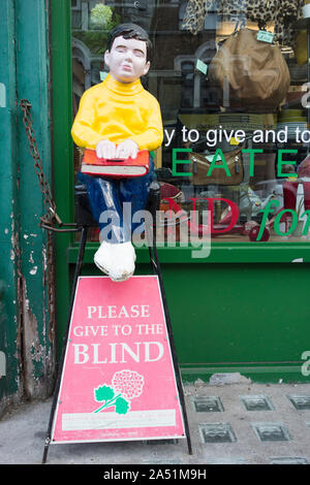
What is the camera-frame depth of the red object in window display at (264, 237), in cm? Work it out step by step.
Opposite edges: (248, 233), (269, 233)
True span across the view ≈ 14.9 cm
Span in pixels = 269 - 248 = 21 px
Focal length ≈ 490 px
Depth = focal length * true span / span in pixels = 490 * 14.9 / 21 = 347.7 cm
